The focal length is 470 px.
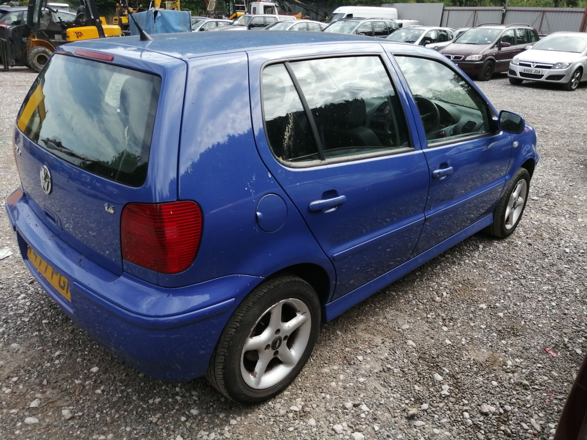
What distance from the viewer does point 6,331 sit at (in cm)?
286

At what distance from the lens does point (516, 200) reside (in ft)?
14.3

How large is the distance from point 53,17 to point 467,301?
49.2 ft

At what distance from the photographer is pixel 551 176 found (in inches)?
253

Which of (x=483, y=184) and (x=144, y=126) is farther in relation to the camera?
(x=483, y=184)

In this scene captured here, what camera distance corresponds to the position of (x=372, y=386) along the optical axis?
2.59m

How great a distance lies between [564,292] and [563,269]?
1.39 feet

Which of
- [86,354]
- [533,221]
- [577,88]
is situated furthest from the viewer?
[577,88]

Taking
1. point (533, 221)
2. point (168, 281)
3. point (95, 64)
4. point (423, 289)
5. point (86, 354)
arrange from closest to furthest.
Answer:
point (168, 281)
point (95, 64)
point (86, 354)
point (423, 289)
point (533, 221)

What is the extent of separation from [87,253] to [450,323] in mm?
2301

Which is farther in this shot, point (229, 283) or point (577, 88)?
point (577, 88)

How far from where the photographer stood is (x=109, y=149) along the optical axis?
79.4 inches

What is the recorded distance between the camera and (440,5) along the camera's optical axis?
3481 centimetres

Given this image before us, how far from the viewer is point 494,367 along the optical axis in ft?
9.14

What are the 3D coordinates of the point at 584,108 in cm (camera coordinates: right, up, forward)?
(683, 261, 1114)

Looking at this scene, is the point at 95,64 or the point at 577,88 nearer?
the point at 95,64

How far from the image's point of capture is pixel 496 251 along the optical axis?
4215 millimetres

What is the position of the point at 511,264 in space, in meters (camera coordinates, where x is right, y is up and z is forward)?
(1.84, -0.38, 4.00)

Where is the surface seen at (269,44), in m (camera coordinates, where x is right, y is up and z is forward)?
(-0.12, 0.87, 2.36)

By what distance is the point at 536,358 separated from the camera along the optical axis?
2875mm

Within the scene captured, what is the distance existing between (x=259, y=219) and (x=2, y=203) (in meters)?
3.77

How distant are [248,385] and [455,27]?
121 feet

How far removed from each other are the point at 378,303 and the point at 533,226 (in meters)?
2.38
